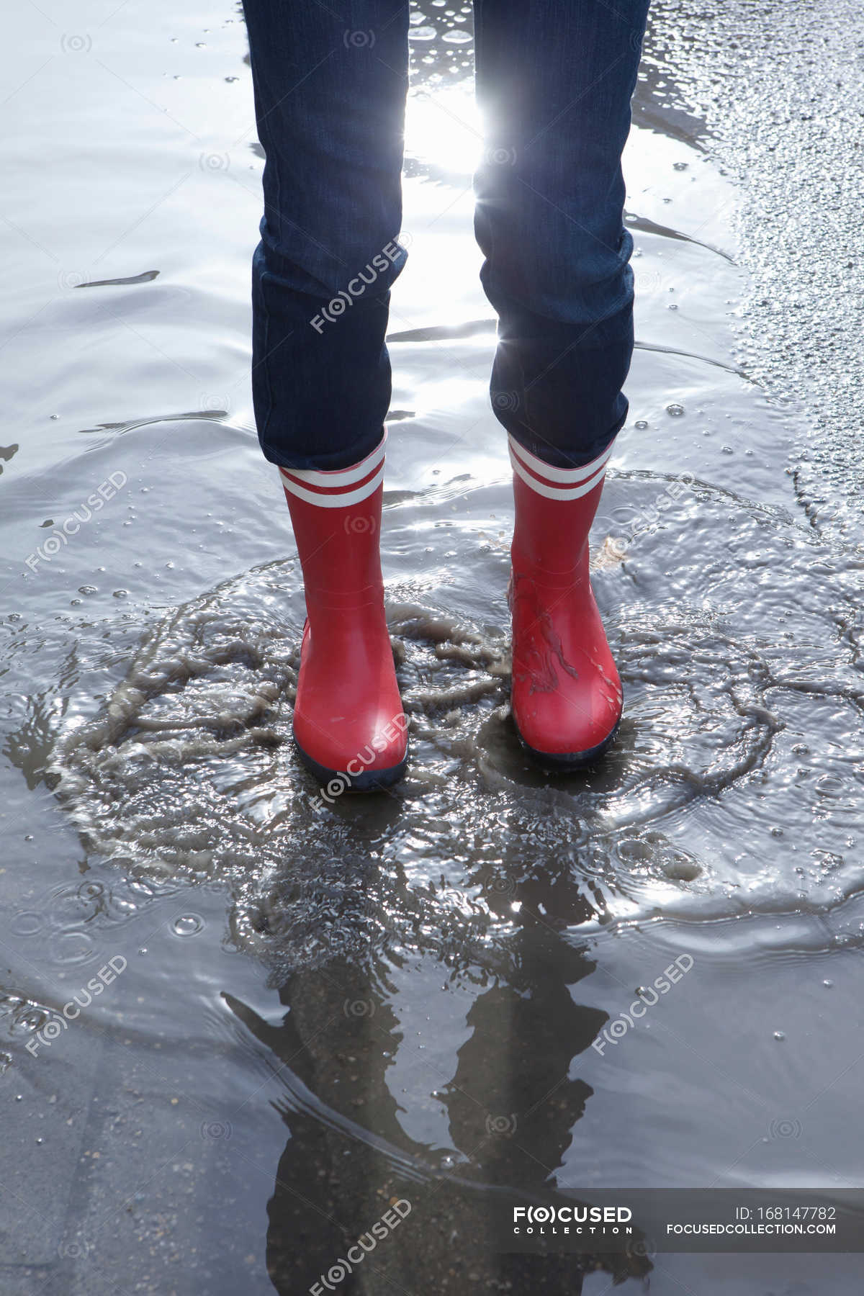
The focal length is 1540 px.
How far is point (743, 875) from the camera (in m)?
1.40
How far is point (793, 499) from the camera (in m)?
1.86
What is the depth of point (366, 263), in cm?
129.6
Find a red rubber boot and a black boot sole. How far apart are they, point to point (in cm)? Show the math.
Red rubber boot: at (345, 631), depth: about 149.6 cm
Black boot sole: at (350, 779), depth: about 146.5 cm
Gap in the image plane: about 14.1 cm
Depth gap = 149.6 - 146.5 = 3.1 cm
Total distance = sqrt(gap in the image plane^2 + depth gap^2) = sqrt(14.1^2 + 3.1^2) = 14.4 cm
